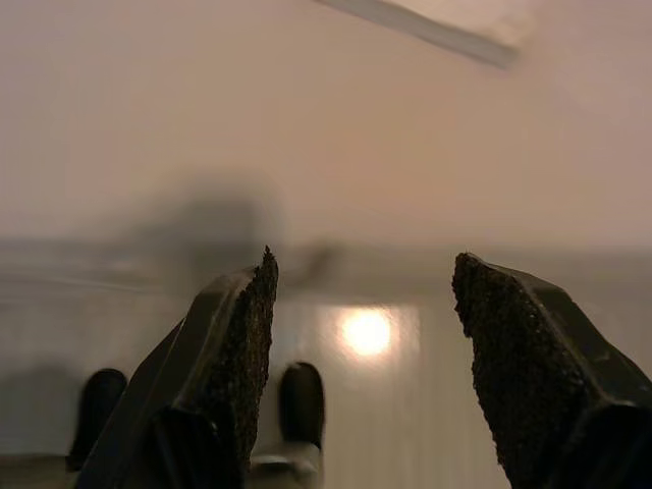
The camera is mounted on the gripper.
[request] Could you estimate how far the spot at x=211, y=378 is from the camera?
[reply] The camera is separated from the spot at x=211, y=378 by 0.062 m.
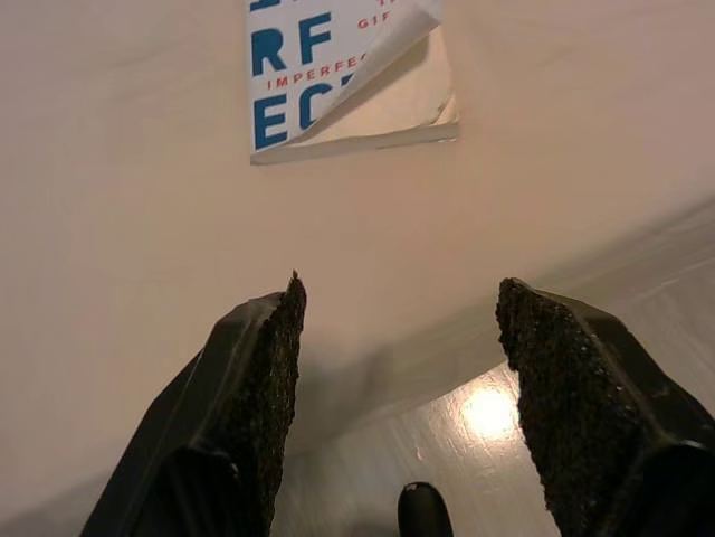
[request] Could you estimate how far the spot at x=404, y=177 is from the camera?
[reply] The camera is separated from the spot at x=404, y=177 by 0.231 m.
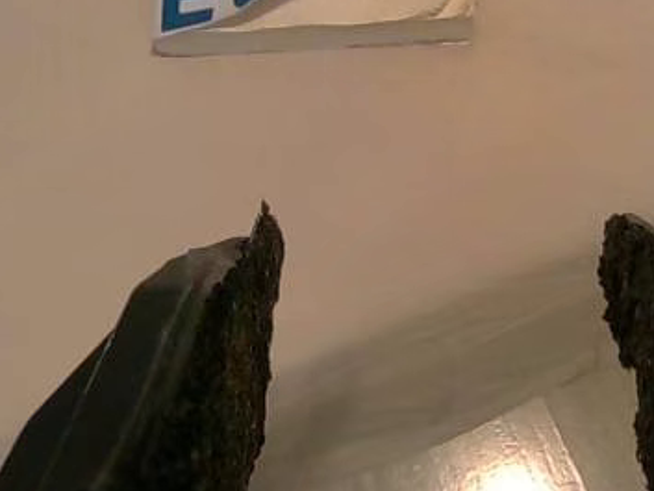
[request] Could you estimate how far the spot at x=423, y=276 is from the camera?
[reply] The camera is separated from the spot at x=423, y=276 by 0.239 m.
